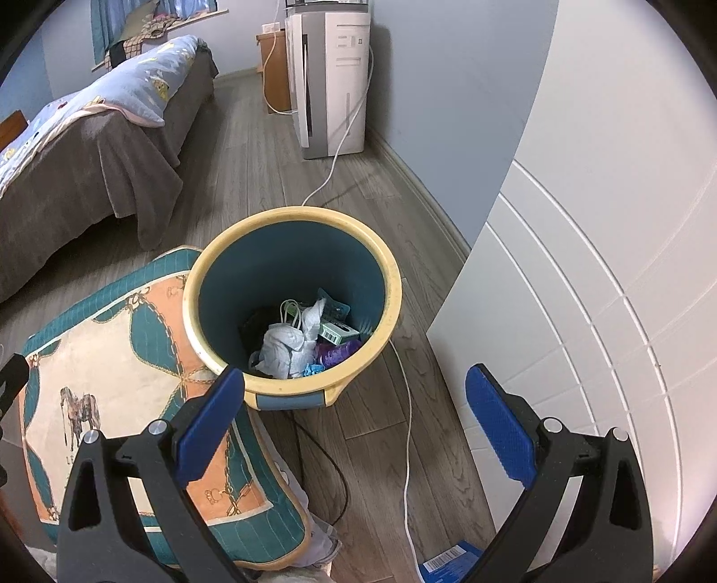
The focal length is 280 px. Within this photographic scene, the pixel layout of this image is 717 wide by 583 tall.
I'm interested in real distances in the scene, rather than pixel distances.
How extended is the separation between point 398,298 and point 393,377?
0.868ft

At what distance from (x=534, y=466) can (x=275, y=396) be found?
22.3cm

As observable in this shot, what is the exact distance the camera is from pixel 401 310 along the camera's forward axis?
590 millimetres

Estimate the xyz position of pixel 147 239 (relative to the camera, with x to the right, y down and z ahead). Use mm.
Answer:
(-637, -166, 659)

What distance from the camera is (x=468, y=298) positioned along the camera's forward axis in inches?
14.50

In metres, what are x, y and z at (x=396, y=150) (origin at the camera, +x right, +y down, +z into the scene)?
(0.137, -0.470, 0.816)

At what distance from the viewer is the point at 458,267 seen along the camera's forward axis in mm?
642

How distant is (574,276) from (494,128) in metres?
0.363

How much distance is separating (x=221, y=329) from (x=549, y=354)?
40.2 cm

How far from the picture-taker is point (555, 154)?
0.549ft

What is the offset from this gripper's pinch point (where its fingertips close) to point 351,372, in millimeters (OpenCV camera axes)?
(-5, 36, 118)

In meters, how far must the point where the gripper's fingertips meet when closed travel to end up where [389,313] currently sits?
0.161

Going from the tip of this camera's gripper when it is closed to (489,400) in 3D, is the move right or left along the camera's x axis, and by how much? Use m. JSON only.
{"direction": "right", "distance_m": 0.048}

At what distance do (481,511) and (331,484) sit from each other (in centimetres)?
29.5

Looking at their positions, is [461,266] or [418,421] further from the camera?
[461,266]

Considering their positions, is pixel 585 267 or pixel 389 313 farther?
pixel 389 313

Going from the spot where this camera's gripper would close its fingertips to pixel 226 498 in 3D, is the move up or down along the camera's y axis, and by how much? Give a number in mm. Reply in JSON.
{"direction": "down", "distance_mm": 164}

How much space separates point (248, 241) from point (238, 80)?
2.709 m

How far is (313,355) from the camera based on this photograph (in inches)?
17.05

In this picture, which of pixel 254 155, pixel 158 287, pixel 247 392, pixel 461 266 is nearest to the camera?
pixel 247 392

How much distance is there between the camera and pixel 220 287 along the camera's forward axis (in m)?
0.348

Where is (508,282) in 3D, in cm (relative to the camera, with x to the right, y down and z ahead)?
(17.3, -1.2, 27.7)

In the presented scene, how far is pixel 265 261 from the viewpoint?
403mm

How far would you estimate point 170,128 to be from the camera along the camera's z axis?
73.3 cm

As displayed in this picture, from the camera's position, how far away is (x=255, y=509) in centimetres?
19.7

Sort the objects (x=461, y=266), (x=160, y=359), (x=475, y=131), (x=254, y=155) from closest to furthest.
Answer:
(x=160, y=359)
(x=475, y=131)
(x=461, y=266)
(x=254, y=155)

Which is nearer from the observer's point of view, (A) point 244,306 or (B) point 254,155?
(A) point 244,306
